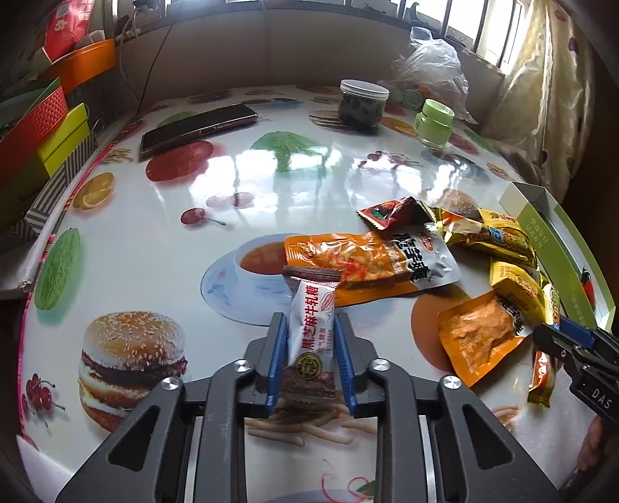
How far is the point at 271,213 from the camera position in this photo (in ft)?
0.585

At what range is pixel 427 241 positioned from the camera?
6.39 inches

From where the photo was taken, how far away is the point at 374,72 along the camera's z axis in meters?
0.430

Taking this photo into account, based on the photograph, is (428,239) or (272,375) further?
(428,239)

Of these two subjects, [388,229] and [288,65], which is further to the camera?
[288,65]

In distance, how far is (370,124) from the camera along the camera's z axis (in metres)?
0.291

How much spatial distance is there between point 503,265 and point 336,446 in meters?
0.176

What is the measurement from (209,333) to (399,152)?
281 mm

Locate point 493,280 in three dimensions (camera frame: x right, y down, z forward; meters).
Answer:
(0.141, 0.016, 0.139)

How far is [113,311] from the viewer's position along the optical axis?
0.119 meters

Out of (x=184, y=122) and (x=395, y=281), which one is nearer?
(x=395, y=281)

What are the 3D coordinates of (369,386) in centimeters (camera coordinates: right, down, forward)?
(2.1, 4.4, 7.2)

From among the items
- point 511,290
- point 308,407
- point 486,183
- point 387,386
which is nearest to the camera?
point 387,386

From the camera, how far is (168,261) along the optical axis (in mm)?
147

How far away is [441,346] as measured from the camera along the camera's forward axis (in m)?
0.127

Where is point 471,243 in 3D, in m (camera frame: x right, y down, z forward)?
(0.136, -0.014, 0.163)

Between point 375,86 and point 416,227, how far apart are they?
245 mm

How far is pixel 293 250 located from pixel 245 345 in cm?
6.7

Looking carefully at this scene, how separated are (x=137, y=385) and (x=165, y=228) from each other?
0.119 metres

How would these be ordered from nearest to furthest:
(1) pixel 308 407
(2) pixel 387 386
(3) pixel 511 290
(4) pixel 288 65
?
1. (2) pixel 387 386
2. (1) pixel 308 407
3. (3) pixel 511 290
4. (4) pixel 288 65

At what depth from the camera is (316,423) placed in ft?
0.332

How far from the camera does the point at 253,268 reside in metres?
0.150

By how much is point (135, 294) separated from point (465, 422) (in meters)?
0.184
